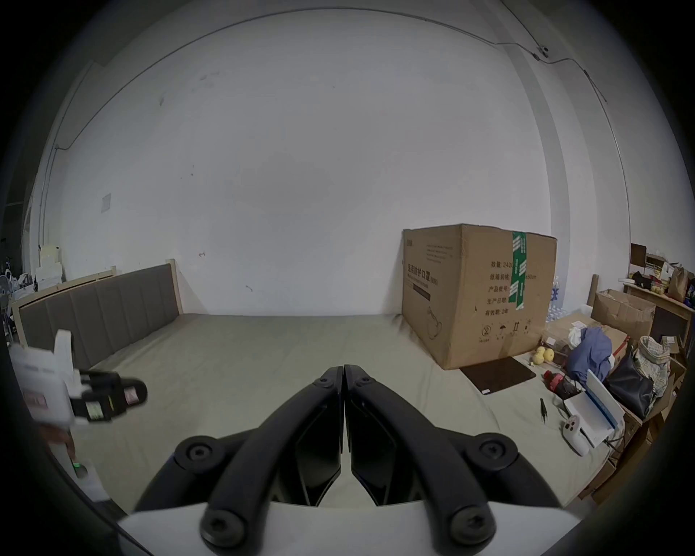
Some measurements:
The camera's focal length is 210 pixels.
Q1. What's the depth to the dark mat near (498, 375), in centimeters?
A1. 54.5 centimeters.

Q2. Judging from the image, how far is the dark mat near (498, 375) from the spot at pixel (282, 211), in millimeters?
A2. 1276 millimeters.

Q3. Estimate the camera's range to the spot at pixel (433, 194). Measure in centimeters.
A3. 108.0 centimeters.

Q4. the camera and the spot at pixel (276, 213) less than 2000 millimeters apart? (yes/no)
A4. Yes.

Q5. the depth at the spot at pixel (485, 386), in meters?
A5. 0.509 meters.

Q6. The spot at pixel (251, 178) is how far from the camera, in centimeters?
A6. 103.9 centimeters.

